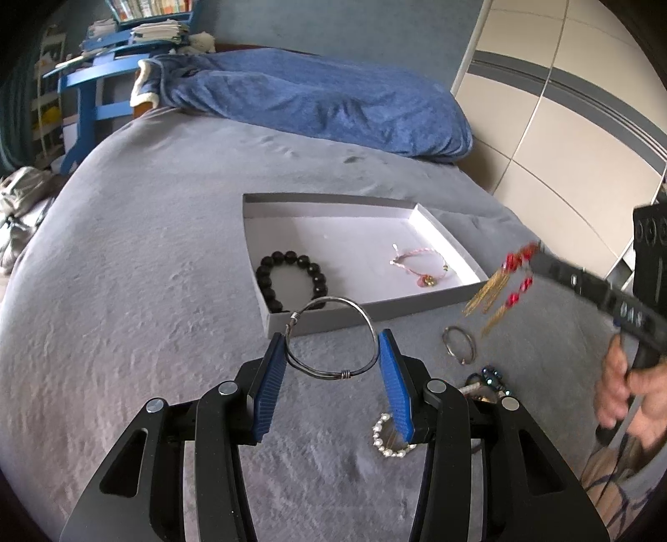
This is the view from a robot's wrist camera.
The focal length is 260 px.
> Which would the camera see as farther away: pixel (455, 338) or pixel (393, 468)?
Pixel (455, 338), by depth.
> How far does the camera sit from pixel (277, 156)? I need it in cm.
50.8 cm or so.
> Could you estimate how far pixel (241, 264) is from the camera? I need it in cm.
Its depth is about 25.7 cm.
